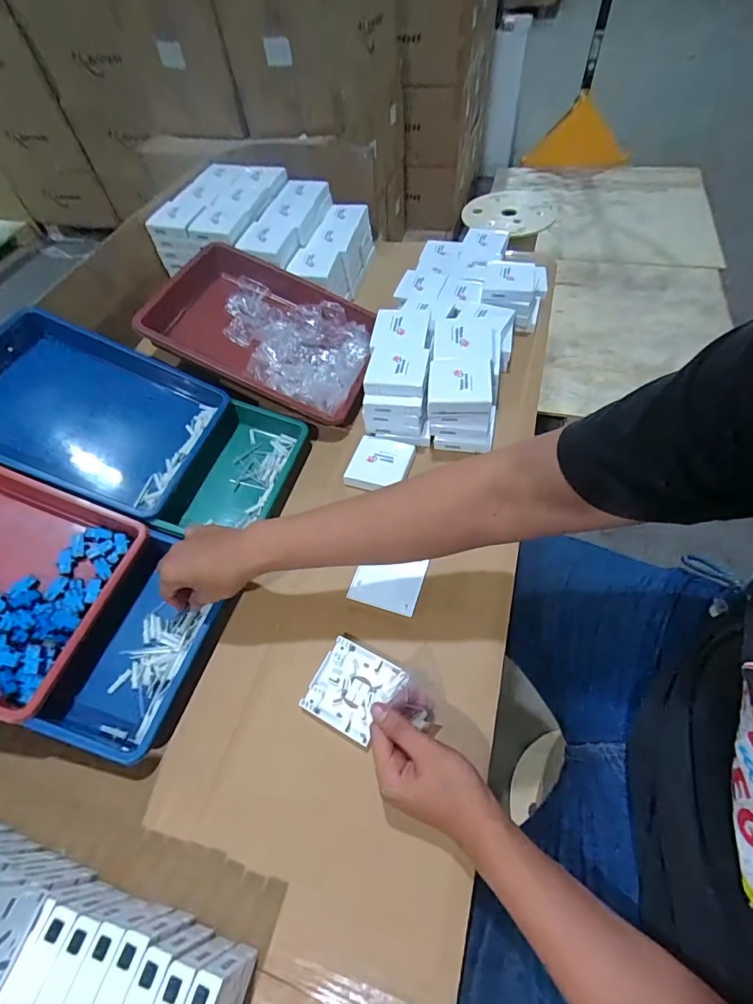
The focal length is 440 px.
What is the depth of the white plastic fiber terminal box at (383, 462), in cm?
66.7
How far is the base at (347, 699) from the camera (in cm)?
49.5
